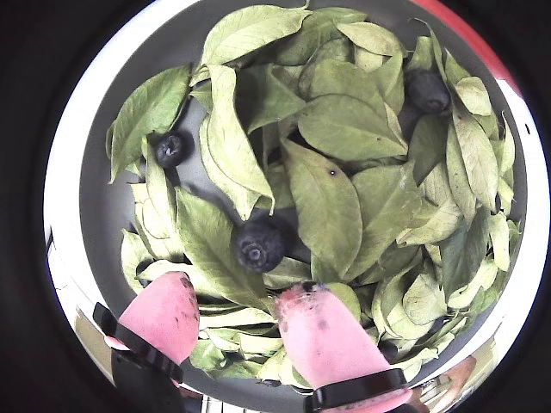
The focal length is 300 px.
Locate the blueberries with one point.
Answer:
(258, 244)

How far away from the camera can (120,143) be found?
120mm

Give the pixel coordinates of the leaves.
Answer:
(326, 202)
